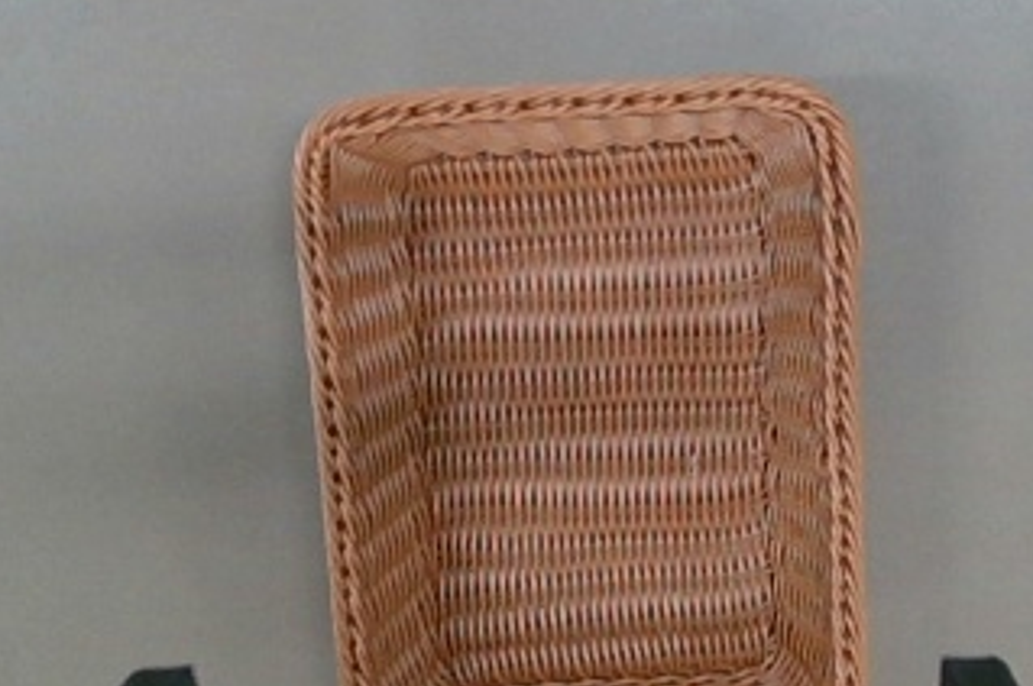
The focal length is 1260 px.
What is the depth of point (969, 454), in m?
0.620
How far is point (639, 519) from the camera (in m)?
0.631
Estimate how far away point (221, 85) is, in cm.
60.4
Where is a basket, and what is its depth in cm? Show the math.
Position in the image: (587, 435)
Edge pixels: (317, 458), (858, 438)
Span in pixels = √((858 − 317)² + (458 − 438)²) = 541 px
True span ≈ 24.6 cm
Distance from the camera = focal length × true span ÷ span in pixels = 1260 × 24.6 ÷ 541 = 57.3 cm
